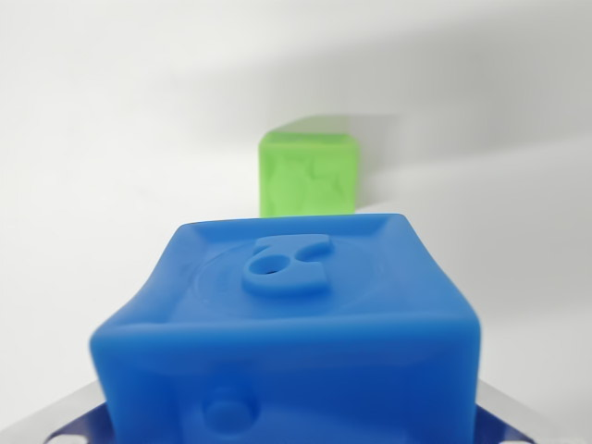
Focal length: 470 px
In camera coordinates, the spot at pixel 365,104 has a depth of 29.4 cm.
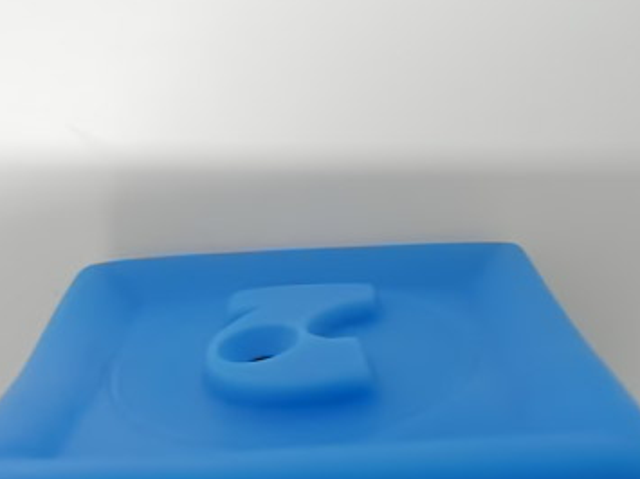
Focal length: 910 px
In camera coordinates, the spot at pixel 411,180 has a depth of 11.5 cm.
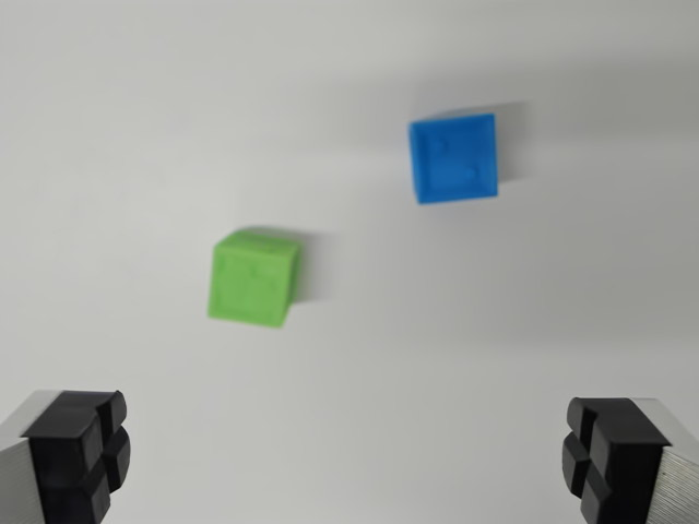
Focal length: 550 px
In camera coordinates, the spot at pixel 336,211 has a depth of 42.9 cm.
